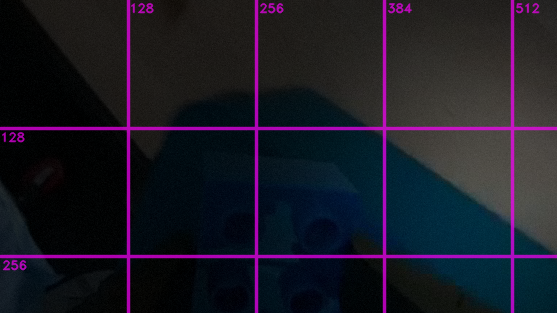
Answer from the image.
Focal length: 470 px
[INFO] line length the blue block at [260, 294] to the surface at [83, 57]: 22.5 centimetres.
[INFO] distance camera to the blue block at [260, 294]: 10.0 centimetres.
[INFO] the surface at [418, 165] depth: 19.6 centimetres.
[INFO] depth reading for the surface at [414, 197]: 17.0 centimetres.
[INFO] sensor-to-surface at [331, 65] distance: 20.3 centimetres.
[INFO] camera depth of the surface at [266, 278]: 10.0 centimetres.
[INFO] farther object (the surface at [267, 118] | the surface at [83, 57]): The surface at [83, 57].
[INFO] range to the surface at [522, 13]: 16.6 centimetres.
